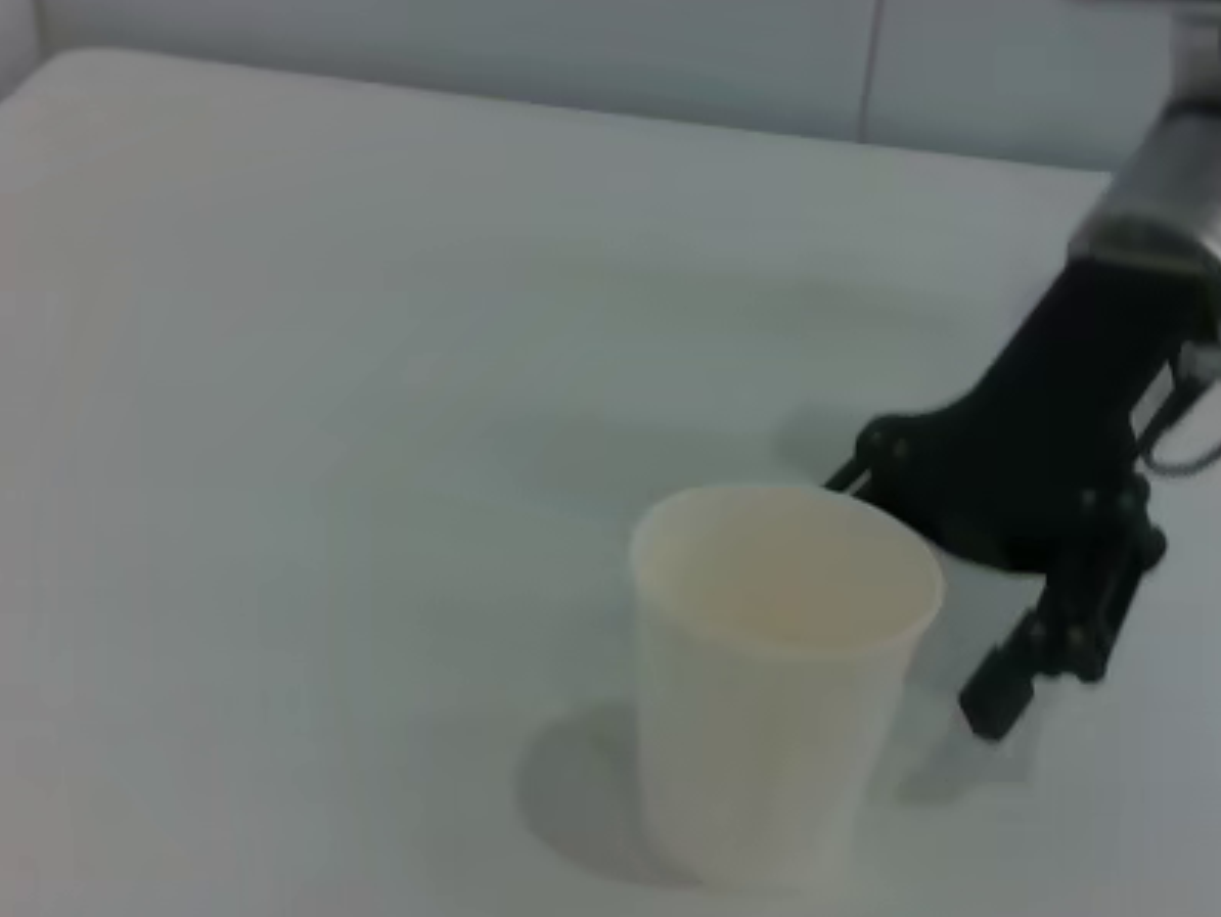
Width of the cup at (793,602) please. Report lengths in centimeters. Just the number. 6.0
Work out how long the cup at (793,602) is. Report lengths in centimeters. Just the number. 10.0
